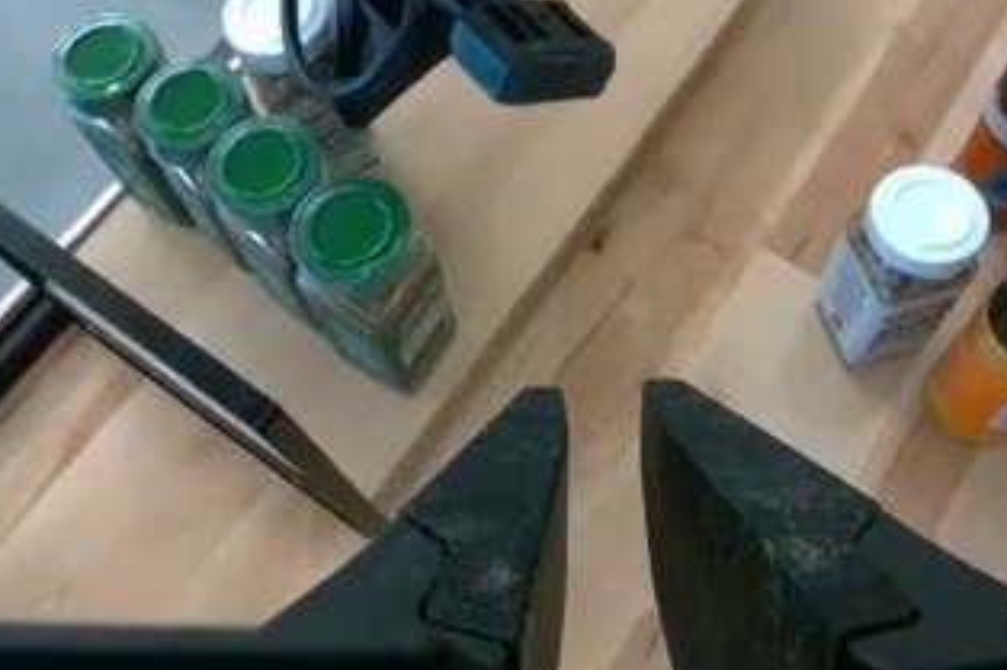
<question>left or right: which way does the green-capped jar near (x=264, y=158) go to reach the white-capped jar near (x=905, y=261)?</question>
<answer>right</answer>
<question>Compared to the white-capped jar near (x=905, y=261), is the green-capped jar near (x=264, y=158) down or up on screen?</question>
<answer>up</answer>
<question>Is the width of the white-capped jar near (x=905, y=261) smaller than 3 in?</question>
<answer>yes</answer>
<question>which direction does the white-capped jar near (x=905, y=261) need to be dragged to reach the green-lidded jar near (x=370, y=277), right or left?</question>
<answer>left</answer>
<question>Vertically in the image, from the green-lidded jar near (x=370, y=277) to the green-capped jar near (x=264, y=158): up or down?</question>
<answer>up</answer>
